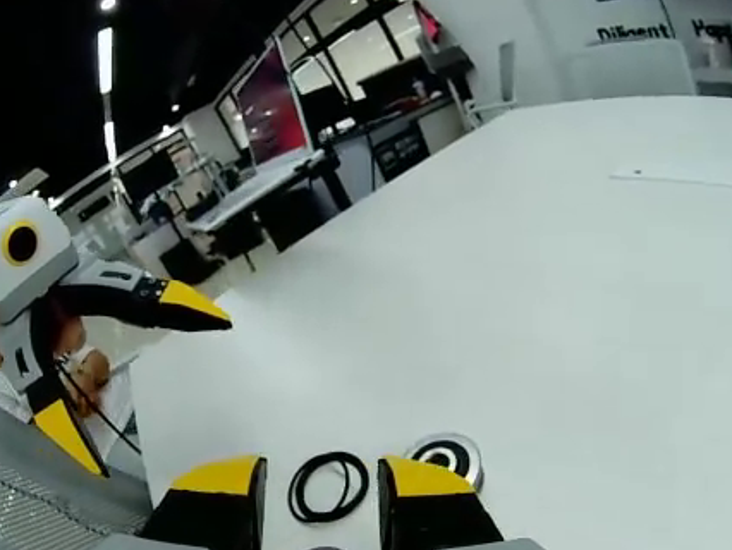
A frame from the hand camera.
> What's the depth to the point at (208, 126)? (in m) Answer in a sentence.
I'd estimate 4.51 metres.
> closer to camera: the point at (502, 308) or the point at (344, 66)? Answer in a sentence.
The point at (502, 308) is closest.
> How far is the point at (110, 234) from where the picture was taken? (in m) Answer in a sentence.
That's 3.78 metres.
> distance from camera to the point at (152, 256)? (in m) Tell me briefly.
About 3.21 metres.
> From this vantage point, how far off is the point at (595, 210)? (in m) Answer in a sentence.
Its depth is about 0.32 metres.
